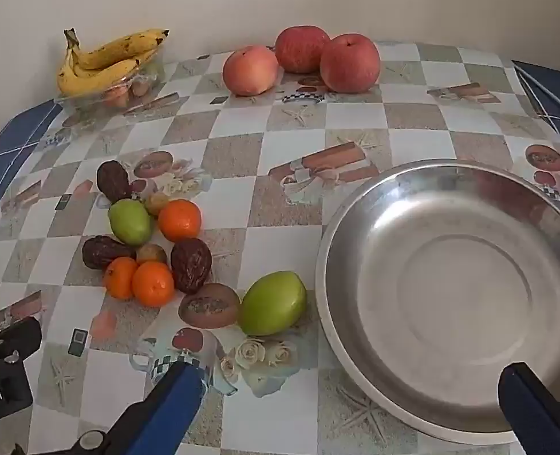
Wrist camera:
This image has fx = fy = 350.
how far away is the spot at (x=196, y=443) from the camera in this shot
Answer in a sentence.
The spot at (x=196, y=443) appears at a camera distance of 20.7 centimetres.
Please tell me the depth of the spot at (x=184, y=237) as seen from the camera. Answer in a sentence.
Relative to the camera, the spot at (x=184, y=237) sits at a depth of 29.8 centimetres.
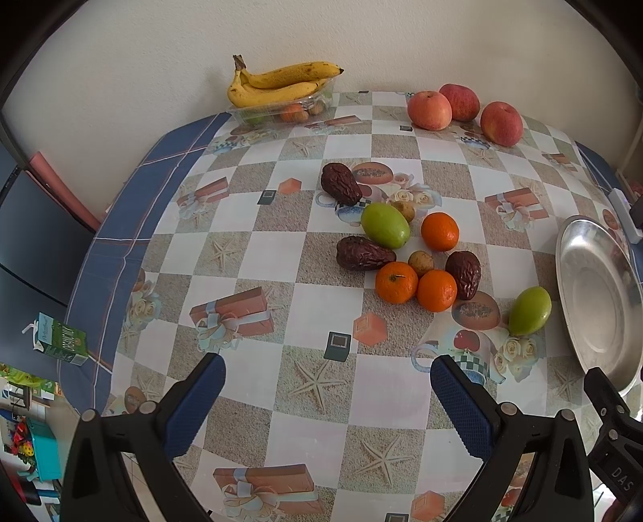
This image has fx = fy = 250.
how far away is the spot at (x=213, y=229) from the camera in this shot
Answer in a sentence.
The spot at (x=213, y=229) appears at a camera distance of 28.9 centimetres.
Please tell me the depth of the spot at (x=137, y=321) as seen from the camera. Answer in a sentence.
Relative to the camera, the spot at (x=137, y=321) sits at a depth of 25.2 centimetres.
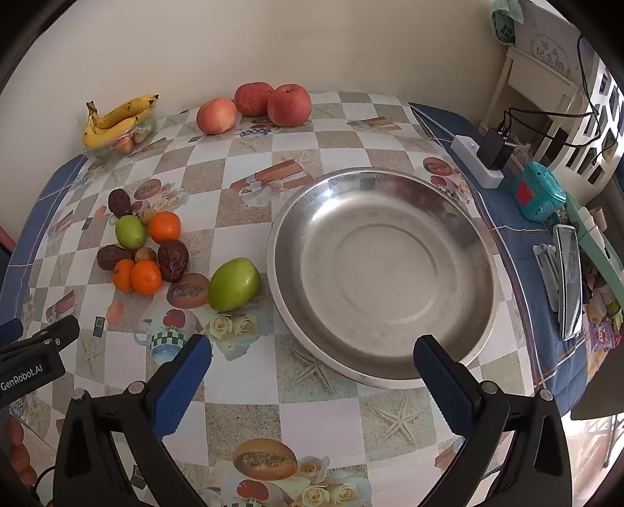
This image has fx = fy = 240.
how far away is the spot at (x=378, y=174) from the camera in this shot
Answer in a sentence.
The spot at (x=378, y=174) appears at a camera distance of 25.8 centimetres.
Please tell me the depth of the spot at (x=289, y=263) as seen from the camera. Answer in a sentence.
Relative to the camera, the spot at (x=289, y=263) sits at a depth of 22.0 centimetres.
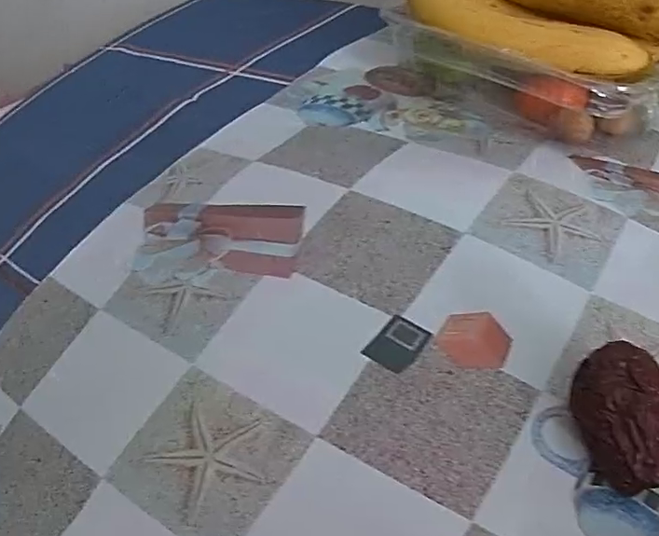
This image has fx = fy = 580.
how far away is the spot at (x=578, y=316) from the camera in this shot
Answer in a sentence.
The spot at (x=578, y=316) appears at a camera distance of 23.3 centimetres.
Please tell me the depth of the spot at (x=449, y=269) as seen from the camera. Answer in a sentence.
Relative to the camera, the spot at (x=449, y=269) sits at a depth of 25.7 centimetres.
